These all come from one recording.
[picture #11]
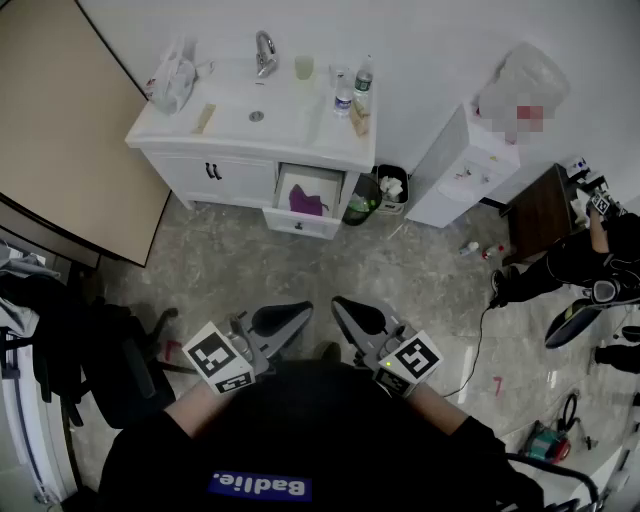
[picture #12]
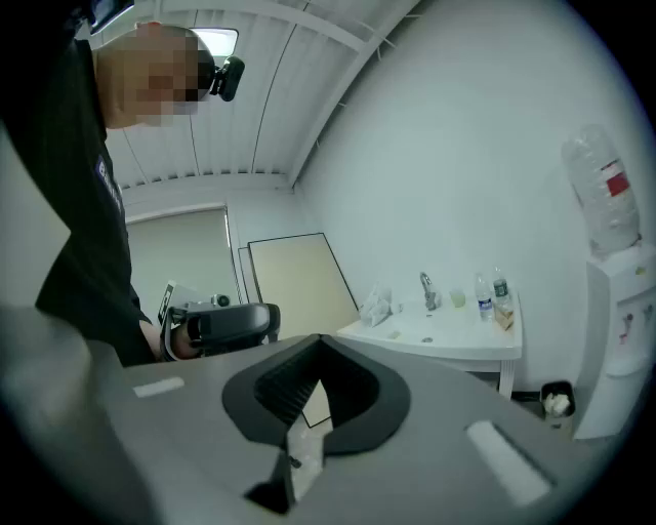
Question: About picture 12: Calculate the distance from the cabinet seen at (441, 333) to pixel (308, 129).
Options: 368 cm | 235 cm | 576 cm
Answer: 235 cm

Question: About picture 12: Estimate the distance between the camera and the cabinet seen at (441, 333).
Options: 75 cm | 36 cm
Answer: 75 cm

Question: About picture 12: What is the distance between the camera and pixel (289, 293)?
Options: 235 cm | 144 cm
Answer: 144 cm

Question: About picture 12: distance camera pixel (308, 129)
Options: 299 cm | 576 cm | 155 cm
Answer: 155 cm

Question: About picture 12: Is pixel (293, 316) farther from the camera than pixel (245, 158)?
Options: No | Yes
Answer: No

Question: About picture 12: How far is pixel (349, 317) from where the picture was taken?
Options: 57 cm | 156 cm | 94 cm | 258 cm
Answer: 156 cm

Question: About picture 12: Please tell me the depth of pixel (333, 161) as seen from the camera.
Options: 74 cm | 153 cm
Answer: 153 cm

